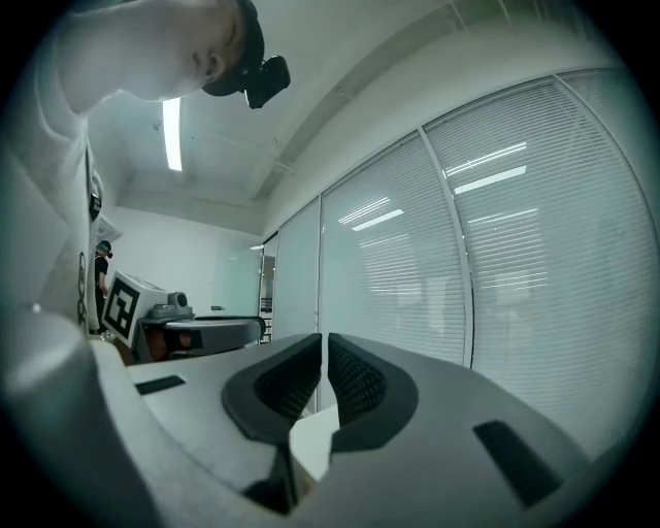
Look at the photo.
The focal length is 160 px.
Give me the direct distance from the surface at [432, 210] to the surface at [307, 153]. (in m) Roughly is fine.
2.0 m
From this vantage point, how far off is the surface at [312, 173], in m? Roughly is fine.
1.8 m
What's the straight distance from the surface at [312, 173] over to the surface at [219, 254], in m? Roughly is fine.
2.1 m
